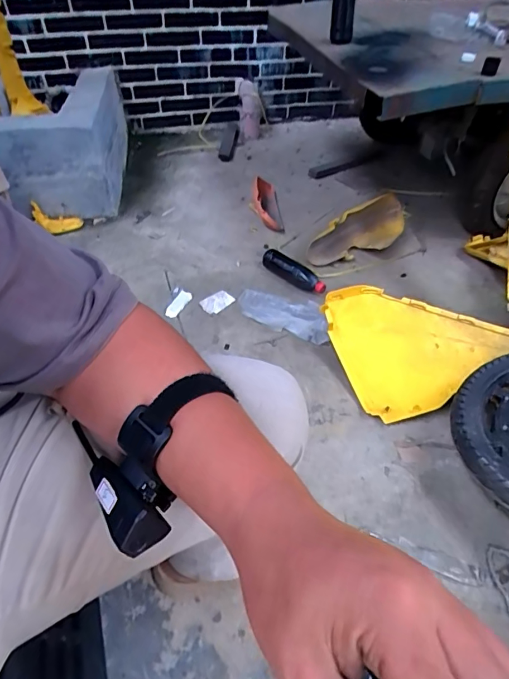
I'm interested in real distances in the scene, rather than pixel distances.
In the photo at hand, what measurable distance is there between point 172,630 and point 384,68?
4.095 feet

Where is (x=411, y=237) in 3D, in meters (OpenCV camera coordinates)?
(0.508, -0.329, 1.428)

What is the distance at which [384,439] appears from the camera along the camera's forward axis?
93.1cm

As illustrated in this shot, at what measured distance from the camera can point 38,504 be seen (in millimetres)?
367

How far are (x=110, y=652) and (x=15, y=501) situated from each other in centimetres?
45.9

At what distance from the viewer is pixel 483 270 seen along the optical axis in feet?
4.083

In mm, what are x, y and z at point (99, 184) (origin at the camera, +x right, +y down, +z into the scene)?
(-505, -505, 1441)

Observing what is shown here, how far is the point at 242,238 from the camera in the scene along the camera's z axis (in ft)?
4.732

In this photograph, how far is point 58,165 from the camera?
138.2cm

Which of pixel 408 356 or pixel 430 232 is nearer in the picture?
pixel 408 356

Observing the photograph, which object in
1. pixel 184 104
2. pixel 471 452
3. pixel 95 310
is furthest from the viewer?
pixel 184 104

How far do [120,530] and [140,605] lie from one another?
539 mm

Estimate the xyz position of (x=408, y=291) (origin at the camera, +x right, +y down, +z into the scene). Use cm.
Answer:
(45.6, -14.3, 131.2)

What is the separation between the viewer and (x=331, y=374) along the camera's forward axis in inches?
41.45

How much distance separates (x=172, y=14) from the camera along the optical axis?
1.654 meters

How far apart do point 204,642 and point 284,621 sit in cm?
61.1

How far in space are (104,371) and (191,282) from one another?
1.012 meters

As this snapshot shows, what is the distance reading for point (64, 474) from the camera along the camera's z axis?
1.235 feet

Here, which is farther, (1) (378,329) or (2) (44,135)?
(2) (44,135)

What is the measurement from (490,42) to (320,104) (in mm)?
789

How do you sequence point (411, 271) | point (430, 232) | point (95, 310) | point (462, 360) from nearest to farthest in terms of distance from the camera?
point (95, 310)
point (462, 360)
point (411, 271)
point (430, 232)

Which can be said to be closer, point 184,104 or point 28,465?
point 28,465

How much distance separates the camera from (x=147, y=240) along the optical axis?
143.8 cm
